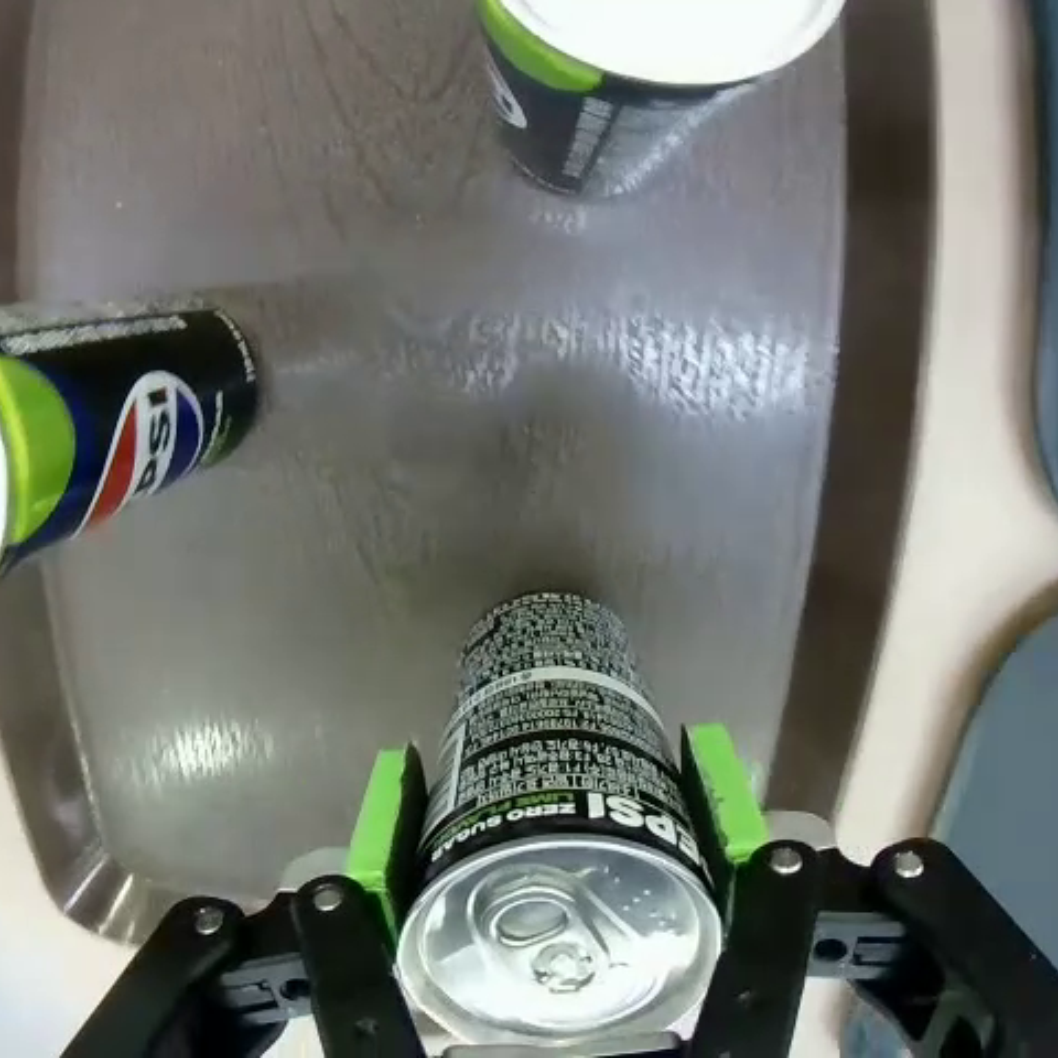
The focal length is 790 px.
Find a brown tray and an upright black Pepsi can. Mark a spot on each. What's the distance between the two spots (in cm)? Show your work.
Brown tray: pixel (378, 483), depth ≈ 22.5 cm
Upright black Pepsi can: pixel (552, 761), depth ≈ 11.8 cm
Gap across the image ≈ 6.9 cm
Depth gap = 22.5 - 11.8 = 10.7 cm
Total distance = √(gap across the image² + depth gap²) = √(6.9² + 10.7²) = 12.7 cm
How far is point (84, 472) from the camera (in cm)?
13.0
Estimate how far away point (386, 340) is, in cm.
21.1
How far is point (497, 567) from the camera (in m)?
0.232
